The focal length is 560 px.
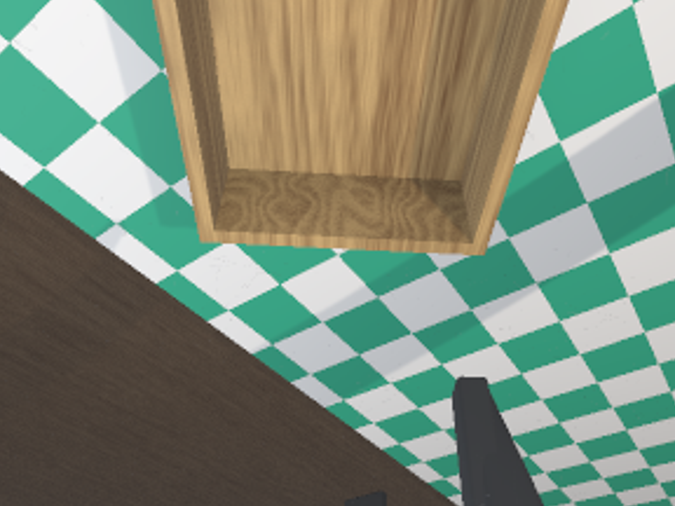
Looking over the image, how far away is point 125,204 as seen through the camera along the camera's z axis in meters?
0.346

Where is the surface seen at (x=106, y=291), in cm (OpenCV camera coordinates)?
(-59.8, 10.6, 146.5)

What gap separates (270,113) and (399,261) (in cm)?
12.9

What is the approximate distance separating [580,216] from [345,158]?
149mm

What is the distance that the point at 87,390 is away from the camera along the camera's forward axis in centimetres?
178.6

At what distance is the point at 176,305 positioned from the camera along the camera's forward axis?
1496 millimetres

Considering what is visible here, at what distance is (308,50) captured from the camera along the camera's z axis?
0.278m

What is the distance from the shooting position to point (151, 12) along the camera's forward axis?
10.72 inches

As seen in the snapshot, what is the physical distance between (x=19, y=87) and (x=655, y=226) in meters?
0.365

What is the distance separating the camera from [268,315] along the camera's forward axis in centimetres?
41.2

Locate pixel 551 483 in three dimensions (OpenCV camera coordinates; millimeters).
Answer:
(245, 263, 600)

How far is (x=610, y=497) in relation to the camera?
2.047 ft

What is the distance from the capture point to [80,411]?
1.877 metres

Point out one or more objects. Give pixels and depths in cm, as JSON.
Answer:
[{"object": "bin", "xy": [355, 55], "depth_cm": 27.9}]

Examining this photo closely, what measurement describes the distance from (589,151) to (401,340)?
0.627 feet
